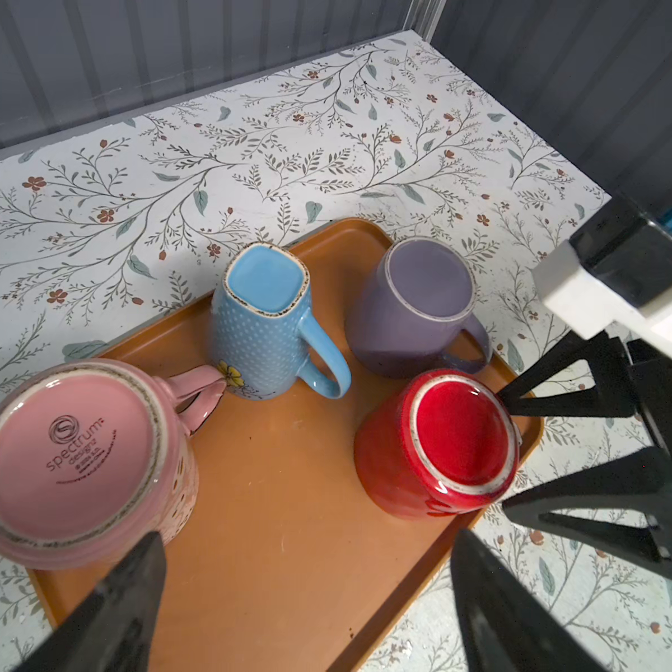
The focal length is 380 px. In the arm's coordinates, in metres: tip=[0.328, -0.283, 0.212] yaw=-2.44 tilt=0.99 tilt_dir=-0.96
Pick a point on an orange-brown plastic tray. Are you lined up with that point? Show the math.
Orange-brown plastic tray: at (297, 572)
Going straight down, the gripper lands at: (262, 561)
Error right in the image ≈ 0.025 m
Error up in the image ≈ -0.006 m
Image right, in the arm's axes = (cos(yaw), sin(yaw)) = (cos(-2.44), sin(-2.44)) = (-0.764, -0.645)
Image up, in the arm's axes = (-sin(yaw), cos(yaw)) = (0.645, -0.764)
Move = error right × image right + error up × image up = 0.025 × (-0.764, -0.645) + (-0.006) × (0.645, -0.764) = (-0.023, -0.012) m
Goal = tip + move = (0.328, -0.283) + (-0.023, -0.012) = (0.305, -0.295) m
Distance to move = √((-0.023)² + (-0.012)²) = 0.026 m
Lined up (within 0.02 m)? 0.026 ≥ 0.02, so no
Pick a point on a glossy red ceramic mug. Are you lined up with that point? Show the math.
Glossy red ceramic mug: at (439, 437)
Going straight down, the gripper lands at: (262, 561)
Error right in the image ≈ 0.101 m
Error up in the image ≈ 0.061 m
Image right, in the arm's axes = (cos(yaw), sin(yaw)) = (cos(-2.44), sin(-2.44)) = (-0.764, -0.645)
Image up, in the arm's axes = (-sin(yaw), cos(yaw)) = (0.645, -0.764)
Move = error right × image right + error up × image up = 0.101 × (-0.764, -0.645) + 0.061 × (0.645, -0.764) = (-0.038, -0.112) m
Goal = tip + move = (0.328, -0.283) + (-0.038, -0.112) = (0.290, -0.395) m
Distance to move = √((-0.038)² + (-0.112)²) = 0.118 m
Lined up (within 0.02 m)? 0.118 ≥ 0.02, so no
